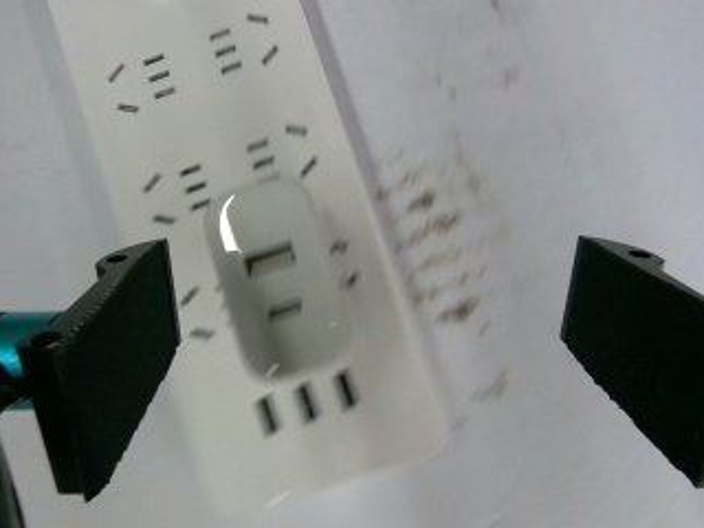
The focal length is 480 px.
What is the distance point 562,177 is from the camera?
0.193 metres

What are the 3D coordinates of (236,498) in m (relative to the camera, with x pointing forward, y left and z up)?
(0.161, 0.040, -0.080)

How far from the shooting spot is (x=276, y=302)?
0.163m

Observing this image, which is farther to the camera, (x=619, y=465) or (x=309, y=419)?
(x=619, y=465)

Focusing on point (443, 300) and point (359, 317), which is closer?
point (359, 317)

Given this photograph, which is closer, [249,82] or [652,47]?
[249,82]

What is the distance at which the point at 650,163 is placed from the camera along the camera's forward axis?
19.3 cm

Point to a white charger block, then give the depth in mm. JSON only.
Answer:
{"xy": [276, 273], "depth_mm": 163}

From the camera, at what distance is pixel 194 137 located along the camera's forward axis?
16.4 cm

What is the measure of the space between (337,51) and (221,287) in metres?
0.106

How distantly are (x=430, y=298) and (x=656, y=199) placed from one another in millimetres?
96

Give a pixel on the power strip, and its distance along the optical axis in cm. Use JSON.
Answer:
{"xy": [188, 100], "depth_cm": 16.4}

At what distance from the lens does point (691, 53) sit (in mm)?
194

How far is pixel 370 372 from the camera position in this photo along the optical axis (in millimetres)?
163

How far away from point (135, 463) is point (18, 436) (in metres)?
0.051

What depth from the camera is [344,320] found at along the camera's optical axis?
0.535ft

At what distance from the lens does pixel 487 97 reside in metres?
0.193

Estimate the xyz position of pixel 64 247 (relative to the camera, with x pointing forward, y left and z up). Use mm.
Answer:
(192, 120, 7)

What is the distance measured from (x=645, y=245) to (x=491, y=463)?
10.4 centimetres
